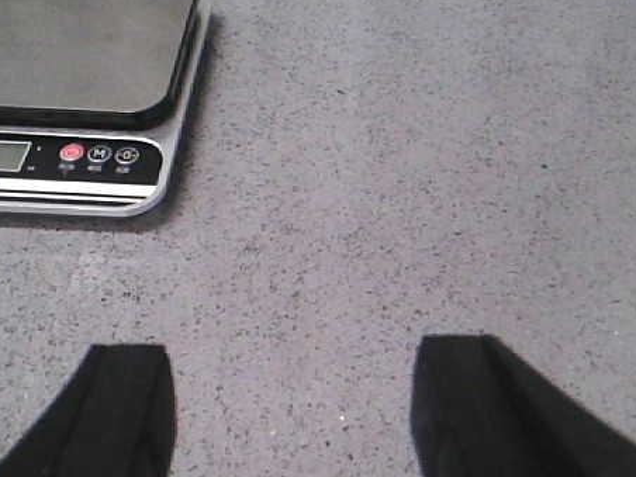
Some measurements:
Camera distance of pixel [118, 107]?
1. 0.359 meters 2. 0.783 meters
1. 0.359 meters
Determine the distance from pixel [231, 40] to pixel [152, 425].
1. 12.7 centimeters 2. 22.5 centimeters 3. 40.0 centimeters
3. 40.0 centimeters
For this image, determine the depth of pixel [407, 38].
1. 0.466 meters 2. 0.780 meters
1. 0.466 meters
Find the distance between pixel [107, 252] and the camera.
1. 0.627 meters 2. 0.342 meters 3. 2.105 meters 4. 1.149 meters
2. 0.342 meters
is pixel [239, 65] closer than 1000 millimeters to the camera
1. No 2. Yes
2. Yes
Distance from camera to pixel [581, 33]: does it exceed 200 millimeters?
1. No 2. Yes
2. Yes
